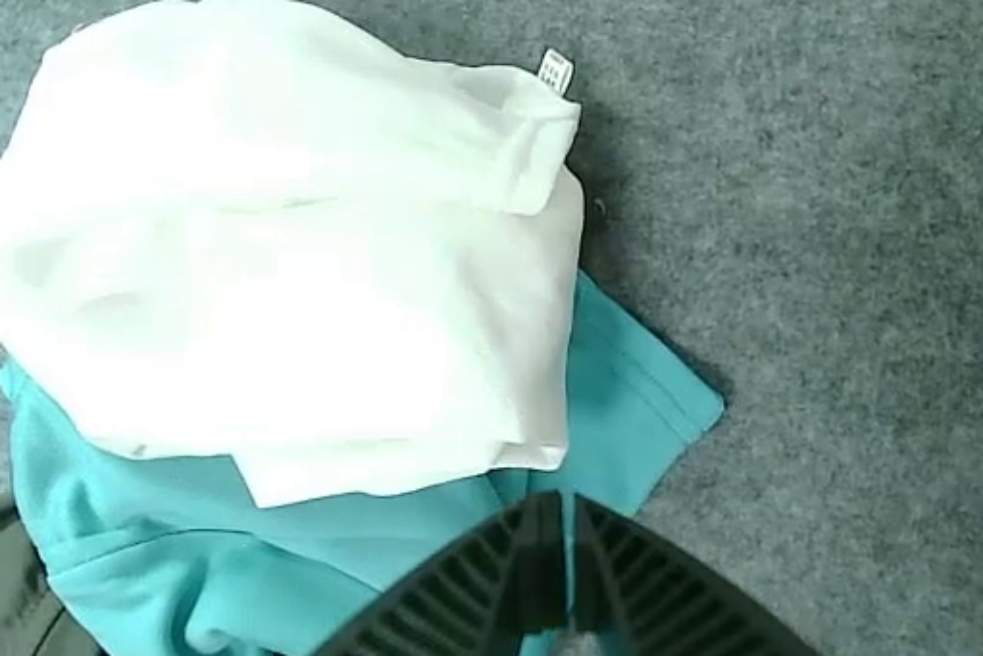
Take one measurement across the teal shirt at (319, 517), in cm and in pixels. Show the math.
Actual size ≈ 16.8 cm
Opposite edges: (44, 559), (669, 464)
Size in pixels = √((669 - 44)² + (559 - 464)²) = 632 px
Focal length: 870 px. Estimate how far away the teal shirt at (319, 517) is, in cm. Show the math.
Depth = focal length · actual size / size in pixels = 870 · 16.8 / 632 = 23.1 cm
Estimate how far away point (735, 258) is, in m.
0.264
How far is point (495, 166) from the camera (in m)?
0.211
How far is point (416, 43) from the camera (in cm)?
26.6
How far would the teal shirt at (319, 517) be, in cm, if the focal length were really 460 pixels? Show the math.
Depth = focal length · actual size / size in pixels = 460 · 16.8 / 632 = 12.2 cm
